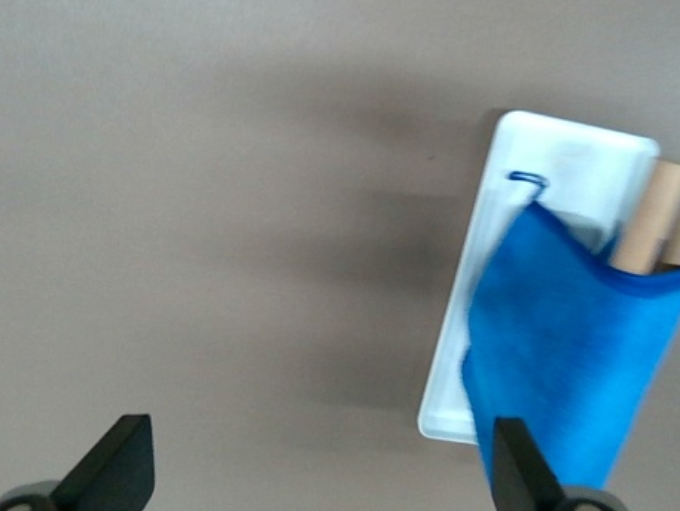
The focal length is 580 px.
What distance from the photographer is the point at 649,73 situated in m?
0.360

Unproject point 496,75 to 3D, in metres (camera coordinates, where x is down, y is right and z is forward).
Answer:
(-0.114, 0.099, 0.356)

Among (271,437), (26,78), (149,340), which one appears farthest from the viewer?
(271,437)

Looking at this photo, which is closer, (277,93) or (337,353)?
(277,93)

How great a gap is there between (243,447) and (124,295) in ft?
0.470

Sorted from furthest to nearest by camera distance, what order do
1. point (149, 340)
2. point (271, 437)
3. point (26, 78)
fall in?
point (271, 437)
point (149, 340)
point (26, 78)

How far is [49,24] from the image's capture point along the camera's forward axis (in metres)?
0.338

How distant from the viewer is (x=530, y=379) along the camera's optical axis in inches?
11.86

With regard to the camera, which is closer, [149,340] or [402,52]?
[402,52]

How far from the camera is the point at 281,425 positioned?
1.414 feet

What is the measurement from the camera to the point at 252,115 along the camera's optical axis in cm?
35.9

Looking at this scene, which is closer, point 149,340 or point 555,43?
point 555,43

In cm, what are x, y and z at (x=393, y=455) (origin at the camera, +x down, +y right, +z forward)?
(15.2, 4.1, 44.3)

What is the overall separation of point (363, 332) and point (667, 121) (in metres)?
0.249

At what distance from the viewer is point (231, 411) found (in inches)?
16.76

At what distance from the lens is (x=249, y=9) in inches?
13.37

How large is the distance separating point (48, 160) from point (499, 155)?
0.286 m

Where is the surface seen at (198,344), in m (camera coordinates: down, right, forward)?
(0.062, -0.098, 0.408)

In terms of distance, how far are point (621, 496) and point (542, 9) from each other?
0.382 meters

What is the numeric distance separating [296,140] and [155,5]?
0.114 metres

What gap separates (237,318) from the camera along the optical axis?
1.320 ft

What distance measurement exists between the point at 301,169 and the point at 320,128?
2.9 cm

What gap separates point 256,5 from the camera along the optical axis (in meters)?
0.339
